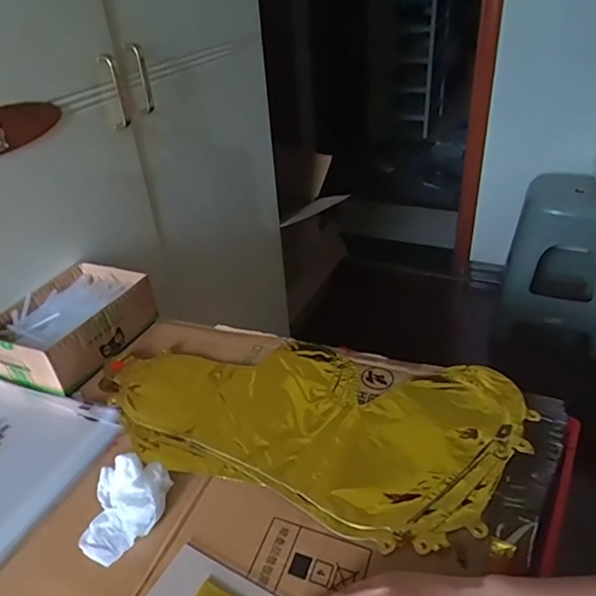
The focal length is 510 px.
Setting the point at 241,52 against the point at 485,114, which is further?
the point at 485,114

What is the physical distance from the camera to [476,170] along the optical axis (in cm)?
225.3

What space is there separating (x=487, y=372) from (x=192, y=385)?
1.147 ft

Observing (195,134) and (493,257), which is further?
(493,257)

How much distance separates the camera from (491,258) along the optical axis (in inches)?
98.43

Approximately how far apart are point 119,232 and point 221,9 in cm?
61.8

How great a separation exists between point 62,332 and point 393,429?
16.25 inches

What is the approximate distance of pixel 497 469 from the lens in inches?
19.29

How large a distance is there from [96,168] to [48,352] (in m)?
0.360

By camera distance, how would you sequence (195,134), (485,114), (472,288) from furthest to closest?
(472,288)
(485,114)
(195,134)

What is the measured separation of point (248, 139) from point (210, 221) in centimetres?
24.6

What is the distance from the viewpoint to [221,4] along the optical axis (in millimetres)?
1149

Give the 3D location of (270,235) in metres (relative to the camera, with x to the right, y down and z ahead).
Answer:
(-0.078, -0.175, 1.429)

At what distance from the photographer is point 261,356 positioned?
0.647m

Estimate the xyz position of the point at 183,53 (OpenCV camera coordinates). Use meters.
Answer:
(-0.283, -0.605, 1.263)

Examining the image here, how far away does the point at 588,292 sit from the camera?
2.155 meters

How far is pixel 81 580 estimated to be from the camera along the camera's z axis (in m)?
0.423

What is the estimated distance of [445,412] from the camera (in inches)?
21.67

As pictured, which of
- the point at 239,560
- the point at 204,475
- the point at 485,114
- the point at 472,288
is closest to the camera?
the point at 239,560

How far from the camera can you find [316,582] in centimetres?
41.0

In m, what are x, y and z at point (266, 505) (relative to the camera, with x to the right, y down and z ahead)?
(-0.029, 0.190, 0.468)

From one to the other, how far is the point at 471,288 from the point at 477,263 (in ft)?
1.155

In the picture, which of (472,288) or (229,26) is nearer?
(229,26)
